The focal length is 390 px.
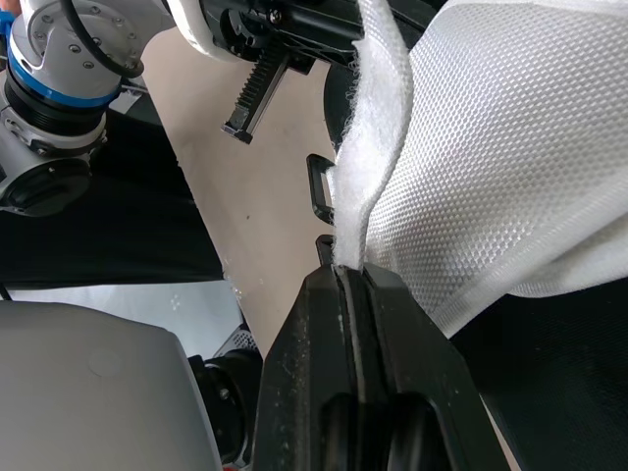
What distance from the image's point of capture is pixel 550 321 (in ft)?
0.39

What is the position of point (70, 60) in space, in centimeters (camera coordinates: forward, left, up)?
(21.0, 13.5, 9.8)

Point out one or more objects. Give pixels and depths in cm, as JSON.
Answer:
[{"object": "fuzzy white strap", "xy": [378, 129], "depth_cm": 8.6}]

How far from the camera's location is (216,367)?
344 millimetres

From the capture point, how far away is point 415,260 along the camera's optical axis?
0.347ft

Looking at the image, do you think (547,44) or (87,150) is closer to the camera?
(547,44)

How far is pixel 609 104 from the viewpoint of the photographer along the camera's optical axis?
0.267ft

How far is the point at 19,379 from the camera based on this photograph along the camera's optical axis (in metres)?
0.20

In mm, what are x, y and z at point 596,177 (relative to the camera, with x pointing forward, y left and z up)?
(80, -59, 13)

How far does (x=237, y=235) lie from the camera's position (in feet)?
0.81

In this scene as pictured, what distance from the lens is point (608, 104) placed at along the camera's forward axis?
8.1cm

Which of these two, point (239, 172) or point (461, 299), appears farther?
point (239, 172)

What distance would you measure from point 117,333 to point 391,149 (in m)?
0.24

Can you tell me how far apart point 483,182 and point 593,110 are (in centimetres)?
2.7

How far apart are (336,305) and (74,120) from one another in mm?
250

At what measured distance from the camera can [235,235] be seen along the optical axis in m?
0.25

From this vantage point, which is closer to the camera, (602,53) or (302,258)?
(602,53)

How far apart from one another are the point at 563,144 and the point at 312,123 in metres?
0.14
